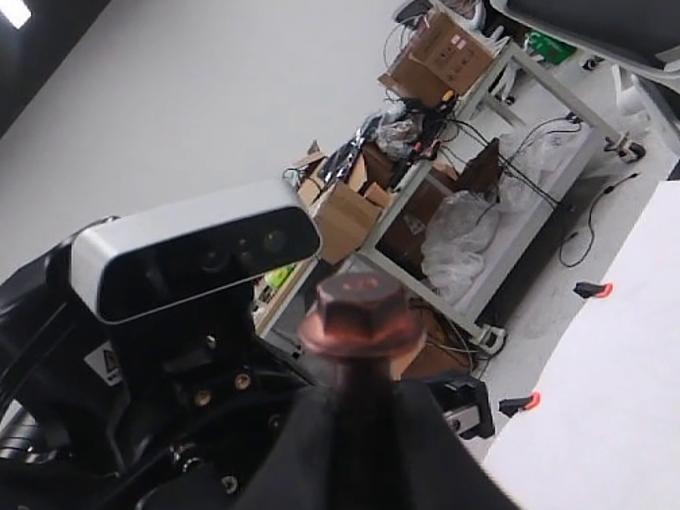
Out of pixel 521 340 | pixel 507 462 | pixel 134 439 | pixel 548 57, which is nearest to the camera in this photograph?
pixel 134 439

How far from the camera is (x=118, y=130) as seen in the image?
3.89 metres

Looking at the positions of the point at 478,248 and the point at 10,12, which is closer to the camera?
the point at 478,248

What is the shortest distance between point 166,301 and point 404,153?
2366 millimetres

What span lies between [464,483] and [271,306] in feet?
9.11

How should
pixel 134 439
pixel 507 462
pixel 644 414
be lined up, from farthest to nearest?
pixel 507 462 > pixel 644 414 > pixel 134 439

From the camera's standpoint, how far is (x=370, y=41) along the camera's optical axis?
399.2cm

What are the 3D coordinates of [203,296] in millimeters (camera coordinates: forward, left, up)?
(256, 53, -16)

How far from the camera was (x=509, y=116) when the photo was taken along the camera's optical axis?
2993 mm

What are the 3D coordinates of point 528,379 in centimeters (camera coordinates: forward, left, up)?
(215.8, -61.6, -40.8)

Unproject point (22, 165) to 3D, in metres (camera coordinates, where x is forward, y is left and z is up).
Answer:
(3.783, 1.778, 0.503)

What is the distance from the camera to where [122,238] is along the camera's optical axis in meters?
0.24

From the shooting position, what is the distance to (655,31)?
125.5 centimetres

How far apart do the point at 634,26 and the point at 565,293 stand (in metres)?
1.20

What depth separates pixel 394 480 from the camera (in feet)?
0.33

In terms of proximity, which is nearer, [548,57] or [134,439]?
[134,439]

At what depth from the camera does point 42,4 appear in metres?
3.84

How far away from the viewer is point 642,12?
48.13 inches

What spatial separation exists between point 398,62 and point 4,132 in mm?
2521

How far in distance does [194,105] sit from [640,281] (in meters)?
3.57

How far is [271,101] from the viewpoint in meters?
3.98

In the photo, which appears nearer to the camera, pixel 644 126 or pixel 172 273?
pixel 172 273
